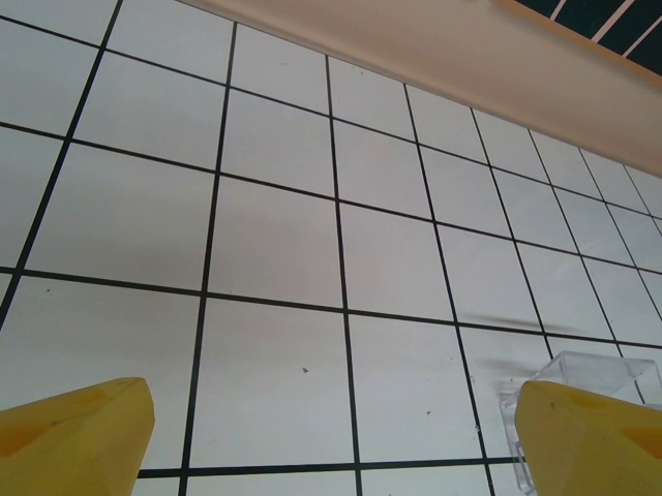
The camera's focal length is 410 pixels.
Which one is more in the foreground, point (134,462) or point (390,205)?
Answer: Point (134,462)
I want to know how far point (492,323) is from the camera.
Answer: ~13.8 in
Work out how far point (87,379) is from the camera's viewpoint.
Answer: ~8.4 in
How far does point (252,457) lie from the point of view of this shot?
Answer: ~8.9 in
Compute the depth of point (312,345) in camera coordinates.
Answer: ~10.8 in
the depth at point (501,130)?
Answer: ~20.6 in
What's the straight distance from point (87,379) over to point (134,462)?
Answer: ~6.0 in
